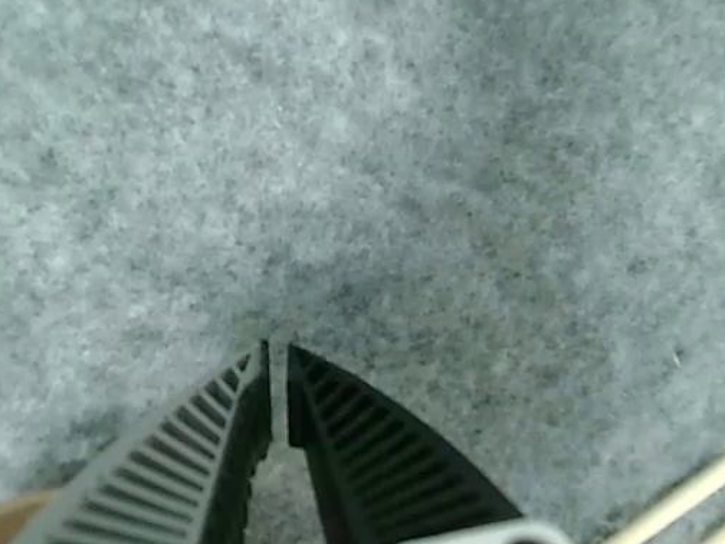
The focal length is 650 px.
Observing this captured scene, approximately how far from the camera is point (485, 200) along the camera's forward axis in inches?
5.60

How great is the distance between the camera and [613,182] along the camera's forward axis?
0.147m

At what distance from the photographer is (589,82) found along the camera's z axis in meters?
0.139

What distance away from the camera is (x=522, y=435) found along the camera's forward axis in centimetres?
16.3

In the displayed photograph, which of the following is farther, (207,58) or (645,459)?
(645,459)

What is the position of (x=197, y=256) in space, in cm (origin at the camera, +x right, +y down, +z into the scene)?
(-3.4, -0.3, 13.3)

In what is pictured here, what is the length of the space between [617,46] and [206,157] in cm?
8.8

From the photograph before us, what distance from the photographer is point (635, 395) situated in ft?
0.542

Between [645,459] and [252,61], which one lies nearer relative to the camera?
[252,61]

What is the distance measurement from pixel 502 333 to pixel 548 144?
44mm

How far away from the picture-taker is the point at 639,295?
15.7 cm

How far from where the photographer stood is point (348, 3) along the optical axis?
0.123 meters

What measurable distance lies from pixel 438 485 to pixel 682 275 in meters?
0.099

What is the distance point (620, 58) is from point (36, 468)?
0.152 m

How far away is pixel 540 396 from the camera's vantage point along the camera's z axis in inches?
6.31

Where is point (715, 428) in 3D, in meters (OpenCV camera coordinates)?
(0.090, 0.040, 0.173)

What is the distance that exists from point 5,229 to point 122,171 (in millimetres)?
25

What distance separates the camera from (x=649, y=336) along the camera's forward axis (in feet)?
0.528

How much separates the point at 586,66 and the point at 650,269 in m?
0.050

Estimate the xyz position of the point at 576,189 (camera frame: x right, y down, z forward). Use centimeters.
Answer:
(4.7, -1.8, 14.6)
